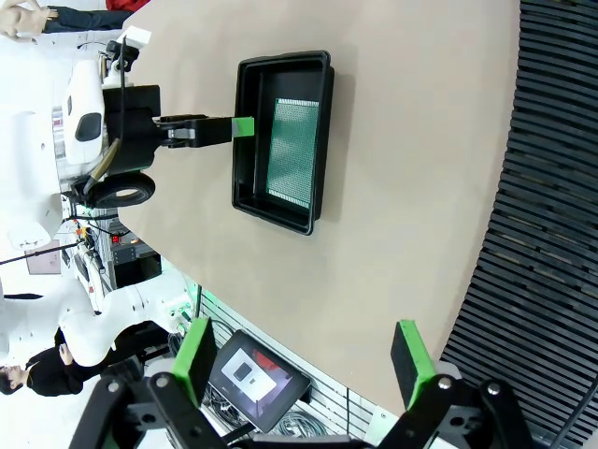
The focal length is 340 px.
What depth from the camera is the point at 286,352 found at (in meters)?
0.687

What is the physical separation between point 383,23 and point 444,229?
204 millimetres

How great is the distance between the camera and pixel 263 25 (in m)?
0.373

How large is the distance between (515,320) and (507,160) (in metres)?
0.125

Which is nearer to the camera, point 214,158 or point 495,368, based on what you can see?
point 495,368

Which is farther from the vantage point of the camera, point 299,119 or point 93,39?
point 93,39

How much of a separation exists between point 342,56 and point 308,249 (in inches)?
8.72

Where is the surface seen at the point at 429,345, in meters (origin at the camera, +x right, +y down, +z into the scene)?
(0.132, 0.112, 0.306)

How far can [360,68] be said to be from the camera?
30.0 cm

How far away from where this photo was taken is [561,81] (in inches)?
6.42

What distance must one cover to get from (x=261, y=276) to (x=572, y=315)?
0.385 m

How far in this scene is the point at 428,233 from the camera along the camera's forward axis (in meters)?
0.289

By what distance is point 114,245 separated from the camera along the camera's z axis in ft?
6.020

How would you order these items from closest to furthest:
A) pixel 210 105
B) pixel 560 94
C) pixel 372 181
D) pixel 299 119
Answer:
pixel 560 94 < pixel 372 181 < pixel 299 119 < pixel 210 105

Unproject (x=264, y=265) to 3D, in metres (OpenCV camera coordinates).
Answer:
(-0.045, 0.043, 0.461)

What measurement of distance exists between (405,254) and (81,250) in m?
2.344

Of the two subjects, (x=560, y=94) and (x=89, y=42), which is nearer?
(x=560, y=94)

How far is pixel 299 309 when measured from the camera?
427 millimetres

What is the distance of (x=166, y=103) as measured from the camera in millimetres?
580

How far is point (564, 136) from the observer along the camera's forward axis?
0.564 ft

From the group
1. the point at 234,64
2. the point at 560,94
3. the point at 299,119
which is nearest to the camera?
the point at 560,94

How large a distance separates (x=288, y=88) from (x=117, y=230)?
1.863 meters

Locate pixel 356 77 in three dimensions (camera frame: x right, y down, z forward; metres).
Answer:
(0.059, -0.156, 0.305)
